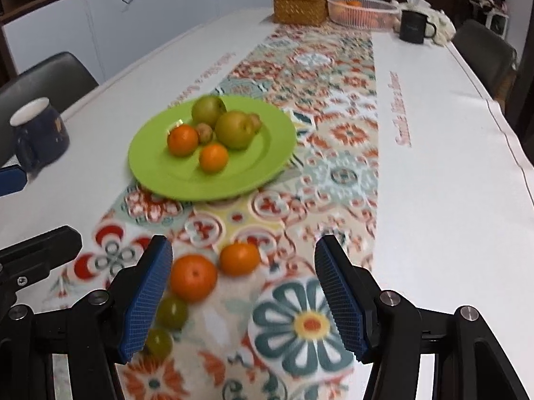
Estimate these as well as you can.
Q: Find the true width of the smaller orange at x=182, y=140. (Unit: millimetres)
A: 40 millimetres.
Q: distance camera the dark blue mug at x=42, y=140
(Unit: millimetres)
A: 369 millimetres.
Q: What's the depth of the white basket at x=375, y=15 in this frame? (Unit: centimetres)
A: 77.6 centimetres.
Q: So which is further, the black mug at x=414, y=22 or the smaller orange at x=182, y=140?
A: The black mug.
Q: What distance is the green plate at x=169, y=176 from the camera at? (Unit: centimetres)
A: 33.9 centimetres.
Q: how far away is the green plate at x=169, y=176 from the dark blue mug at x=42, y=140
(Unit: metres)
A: 0.225 metres.
